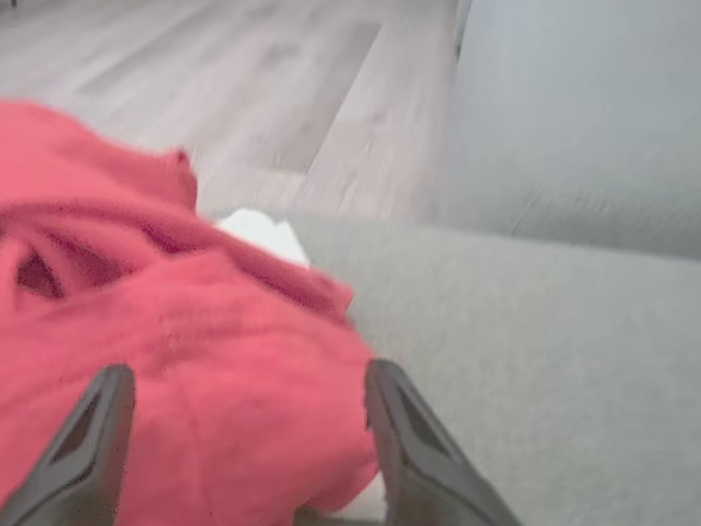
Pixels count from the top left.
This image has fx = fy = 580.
1. Say the depth of pixel (17, 316). Report lengths in mm. No need to be exact.
111
2. Can you estimate how far pixel (19, 506) is from pixel (373, 49) in mm? No need to be exact.
2020
3. Distance from pixel (397, 241) to pixel (38, 50) in mm? No need to be exact.
1952
